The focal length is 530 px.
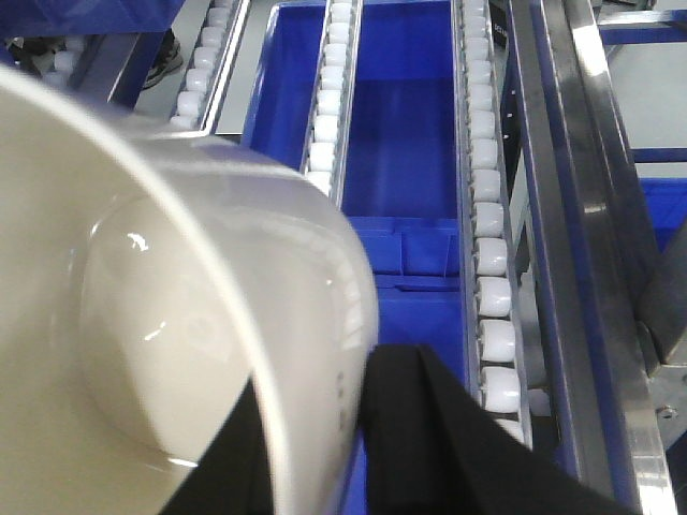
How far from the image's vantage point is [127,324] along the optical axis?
16.8 centimetres

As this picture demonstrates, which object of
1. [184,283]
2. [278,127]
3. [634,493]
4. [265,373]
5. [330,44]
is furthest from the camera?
[278,127]

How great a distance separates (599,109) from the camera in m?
0.482

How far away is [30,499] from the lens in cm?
14.2

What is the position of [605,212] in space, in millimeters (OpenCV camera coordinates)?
(201, -21, 412)

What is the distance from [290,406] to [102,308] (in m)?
0.113

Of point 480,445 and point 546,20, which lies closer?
point 480,445

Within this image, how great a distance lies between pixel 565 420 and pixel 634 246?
0.137m

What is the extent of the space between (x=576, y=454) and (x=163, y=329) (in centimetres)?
29.9

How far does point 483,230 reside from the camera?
1.446 ft

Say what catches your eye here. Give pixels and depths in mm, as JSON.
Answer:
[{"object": "white bin", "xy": [161, 299], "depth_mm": 166}]

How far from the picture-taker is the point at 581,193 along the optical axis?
42.5 cm

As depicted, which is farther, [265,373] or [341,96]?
[341,96]

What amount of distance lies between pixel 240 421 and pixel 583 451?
1.093 ft

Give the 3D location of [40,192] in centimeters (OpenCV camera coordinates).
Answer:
(-8.0, -1.3, 14.2)

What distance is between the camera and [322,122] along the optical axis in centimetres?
52.7

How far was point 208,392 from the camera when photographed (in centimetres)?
16.6

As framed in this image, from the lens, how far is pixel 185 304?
16.4 cm
